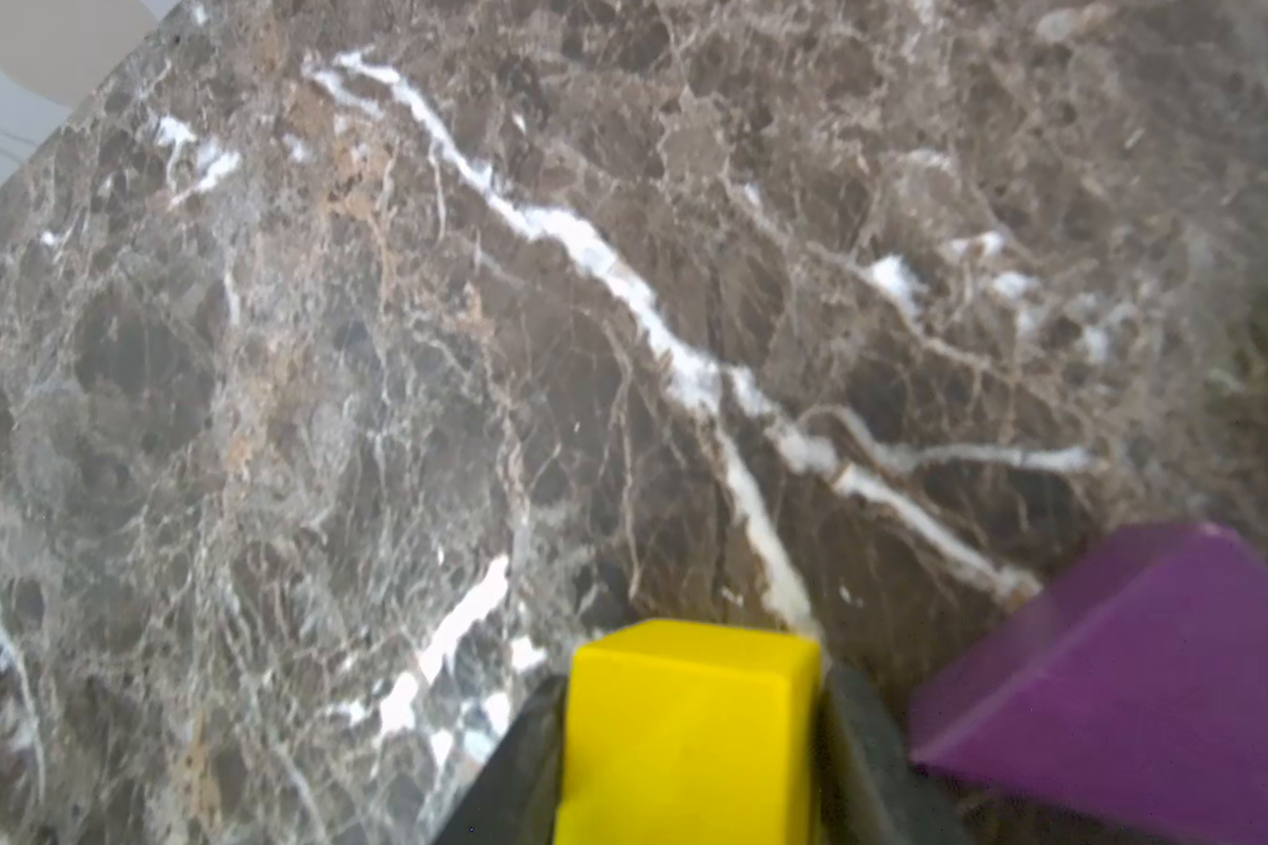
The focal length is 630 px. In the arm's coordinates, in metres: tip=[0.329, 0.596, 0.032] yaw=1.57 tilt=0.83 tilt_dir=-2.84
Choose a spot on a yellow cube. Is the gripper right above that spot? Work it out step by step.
Yellow cube: pixel (684, 767)
Spot straight below the gripper: (699, 702)
Error right in the image ≈ 0.004 m
Error up in the image ≈ -0.004 m
Image right, in the arm's axes = (cos(yaw), sin(yaw)) = (cos(1.57), sin(1.57)) = (0.001, 1.000)
Image up, in the arm's axes = (-sin(yaw), cos(yaw)) = (-1.000, 0.001)
Move = error right · image right + error up · image up = 0.004 · (0.001, 1.000) + (-0.004) · (-1.000, 0.001) = (0.004, 0.004) m
New position = tip + move = (0.329, 0.596) + (0.004, 0.004) = (0.333, 0.600) m
Distance to move = √(0.004² + 0.004²) = 0.006 m
Lined up (within 0.02 m)? 0.006 < 0.02, so yes
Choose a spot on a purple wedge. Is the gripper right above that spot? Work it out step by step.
Purple wedge: pixel (1158, 683)
Spot straight below the gripper: (699, 702)
Error right in the image ≈ 0.056 m
Error up in the image ≈ 0.008 m
Image right, in the arm's axes = (cos(yaw), sin(yaw)) = (cos(1.57), sin(1.57)) = (0.001, 1.000)
Image up, in the arm's axes = (-sin(yaw), cos(yaw)) = (-1.000, 0.001)
Move = error right · image right + error up · image up = 0.056 · (0.001, 1.000) + 0.008 · (-1.000, 0.001) = (-0.008, 0.056) m
New position = tip + move = (0.329, 0.596) + (-0.008, 0.056) = (0.321, 0.652) m
Distance to move = √((-0.008)² + 0.056²) = 0.057 m
Lined up (within 0.02 m)? 0.057 ≥ 0.02, so no
